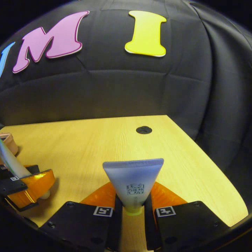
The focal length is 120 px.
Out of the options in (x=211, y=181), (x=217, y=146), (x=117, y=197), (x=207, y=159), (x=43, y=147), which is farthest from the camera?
(x=217, y=146)

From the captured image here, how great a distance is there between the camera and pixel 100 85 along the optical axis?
0.392m

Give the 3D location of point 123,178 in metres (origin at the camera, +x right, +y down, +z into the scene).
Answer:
(-0.003, 0.045, 0.078)

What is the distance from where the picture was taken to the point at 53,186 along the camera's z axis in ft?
0.537

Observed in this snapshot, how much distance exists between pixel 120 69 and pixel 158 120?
0.909 ft

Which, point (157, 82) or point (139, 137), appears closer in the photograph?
point (139, 137)

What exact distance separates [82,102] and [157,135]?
320 mm

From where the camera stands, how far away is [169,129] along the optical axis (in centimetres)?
37.8

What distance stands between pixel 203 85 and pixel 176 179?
1.703 ft

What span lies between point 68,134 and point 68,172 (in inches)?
7.56

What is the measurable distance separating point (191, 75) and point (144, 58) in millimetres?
236

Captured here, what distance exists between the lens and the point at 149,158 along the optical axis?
0.819 feet

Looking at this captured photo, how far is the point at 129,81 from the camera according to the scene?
397mm

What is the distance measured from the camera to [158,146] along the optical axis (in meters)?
0.292

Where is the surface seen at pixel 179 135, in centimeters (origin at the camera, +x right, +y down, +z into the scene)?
(17.5, 3.5, 33.5)

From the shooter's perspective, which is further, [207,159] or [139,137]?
[139,137]

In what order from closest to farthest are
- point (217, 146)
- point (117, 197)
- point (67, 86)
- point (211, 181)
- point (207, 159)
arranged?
point (117, 197), point (211, 181), point (207, 159), point (67, 86), point (217, 146)

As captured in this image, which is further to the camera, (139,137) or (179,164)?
(139,137)

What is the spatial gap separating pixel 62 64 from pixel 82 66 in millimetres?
84

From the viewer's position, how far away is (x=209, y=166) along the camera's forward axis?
194 mm

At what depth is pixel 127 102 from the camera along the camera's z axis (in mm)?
448

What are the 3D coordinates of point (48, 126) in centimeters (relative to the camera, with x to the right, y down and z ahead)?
(-36.4, 0.0, 43.5)

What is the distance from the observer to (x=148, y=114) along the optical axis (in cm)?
49.4
